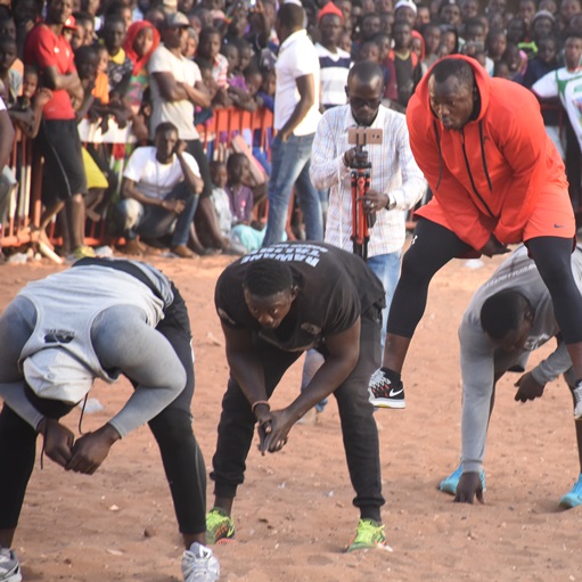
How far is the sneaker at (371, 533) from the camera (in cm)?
1882.0
